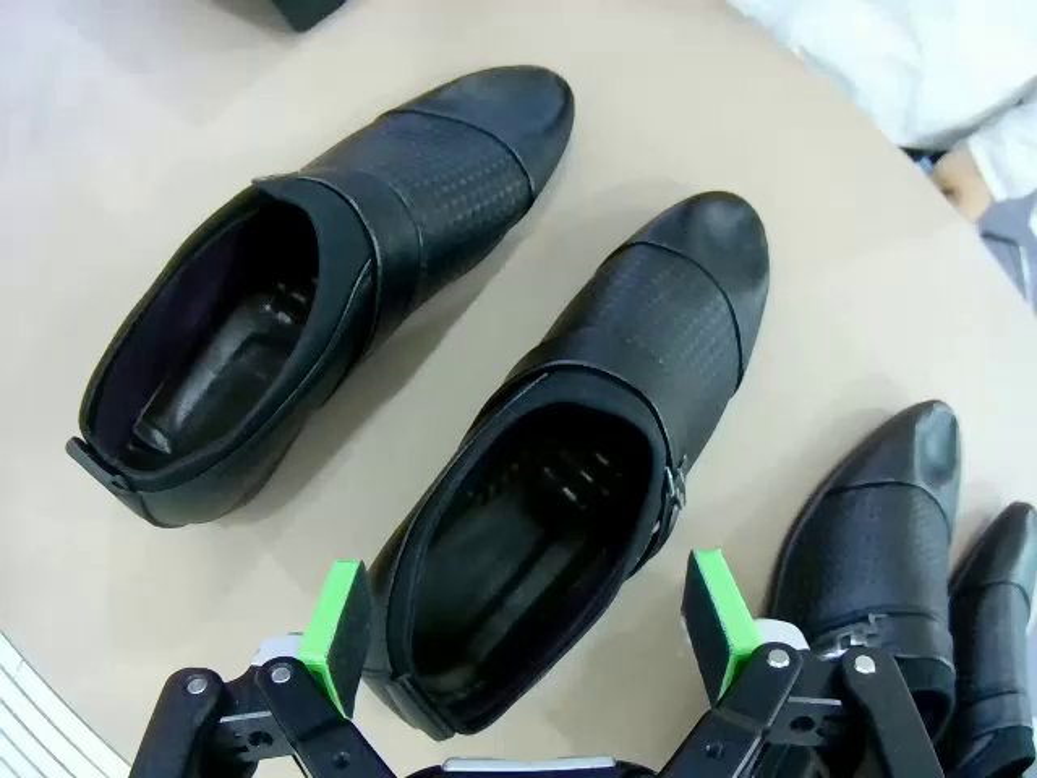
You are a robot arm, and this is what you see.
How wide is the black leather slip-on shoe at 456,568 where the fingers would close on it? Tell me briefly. Looks like 7.7 cm.
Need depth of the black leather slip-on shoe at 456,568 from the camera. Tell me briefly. It's 17.6 cm away.
